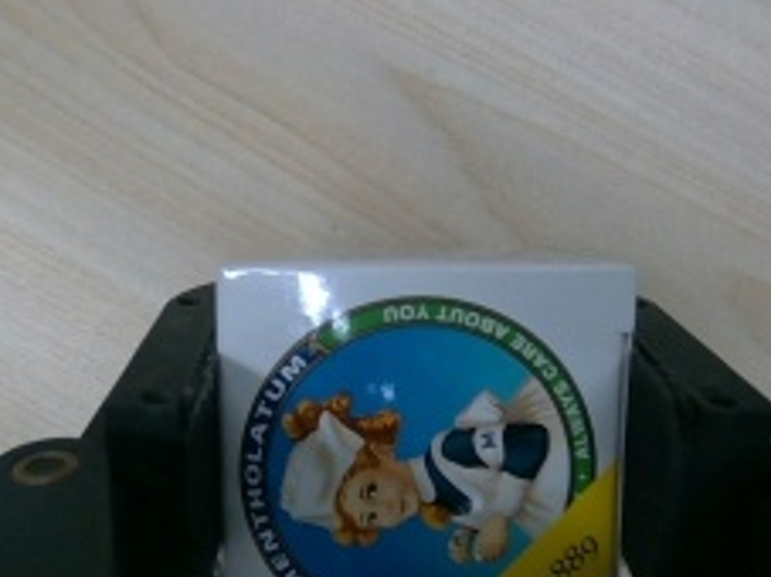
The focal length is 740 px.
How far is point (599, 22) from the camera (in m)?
0.161
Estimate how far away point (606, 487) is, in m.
0.082
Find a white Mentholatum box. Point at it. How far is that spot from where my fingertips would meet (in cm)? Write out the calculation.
Where the fingertips would meet: pixel (400, 337), depth ≈ 11.2 cm
White Mentholatum box: pixel (426, 375), depth ≈ 8.0 cm
Forward = object depth − fingertip depth = 8.0 − 11.2 = -3.2 cm
Right of the fingertips ≈ 0.0 cm
Down from the fingertips ≈ 0.2 cm
Total distance = √(forward² + right² + down²) = √((-3.2)² + 0.0² + 0.2²) = 3.2 cm
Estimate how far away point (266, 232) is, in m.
0.163
